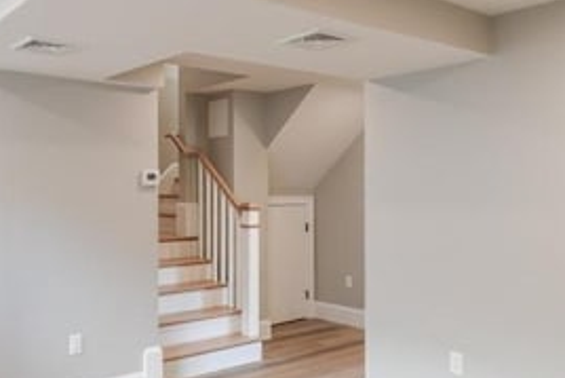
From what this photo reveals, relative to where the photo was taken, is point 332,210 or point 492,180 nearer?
point 492,180

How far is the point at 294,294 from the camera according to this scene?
679cm

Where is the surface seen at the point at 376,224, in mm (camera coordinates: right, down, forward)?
(580, 240, 3979)

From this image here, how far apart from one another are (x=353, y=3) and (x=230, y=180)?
3461mm

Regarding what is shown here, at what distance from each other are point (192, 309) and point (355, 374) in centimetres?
145

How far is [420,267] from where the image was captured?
374 cm

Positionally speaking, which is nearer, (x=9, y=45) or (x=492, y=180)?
(x=9, y=45)

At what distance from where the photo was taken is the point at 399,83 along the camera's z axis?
3882mm

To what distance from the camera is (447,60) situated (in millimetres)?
3497

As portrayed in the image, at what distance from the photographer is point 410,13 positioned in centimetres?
299

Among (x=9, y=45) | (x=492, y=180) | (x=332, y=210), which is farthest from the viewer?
(x=332, y=210)

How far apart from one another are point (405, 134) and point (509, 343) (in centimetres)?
134

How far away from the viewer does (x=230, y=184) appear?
19.6 feet

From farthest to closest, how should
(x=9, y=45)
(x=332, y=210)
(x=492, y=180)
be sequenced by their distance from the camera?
(x=332, y=210) > (x=492, y=180) > (x=9, y=45)

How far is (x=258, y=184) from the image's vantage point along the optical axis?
6.18 m

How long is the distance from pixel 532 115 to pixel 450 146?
1.58 ft

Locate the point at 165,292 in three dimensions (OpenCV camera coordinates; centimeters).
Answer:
(-100, 88, 496)

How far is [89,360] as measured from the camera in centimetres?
378

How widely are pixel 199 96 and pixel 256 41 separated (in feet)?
11.6

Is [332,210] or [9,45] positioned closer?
[9,45]

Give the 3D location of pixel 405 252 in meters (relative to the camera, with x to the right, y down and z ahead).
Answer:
(0.74, 0.40, 3.82)

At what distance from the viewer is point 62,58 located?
125 inches

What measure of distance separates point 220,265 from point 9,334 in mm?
2283
